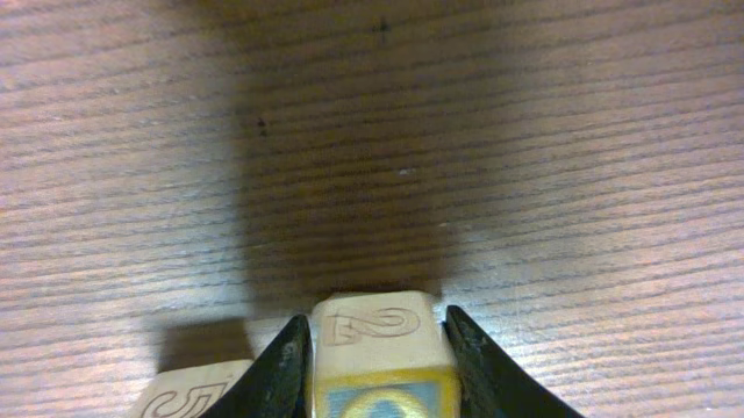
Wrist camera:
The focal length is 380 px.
I need to know whether the block at <384, 370> is less than 0.03 m from the hand's fingertips. Answer yes or no.
yes

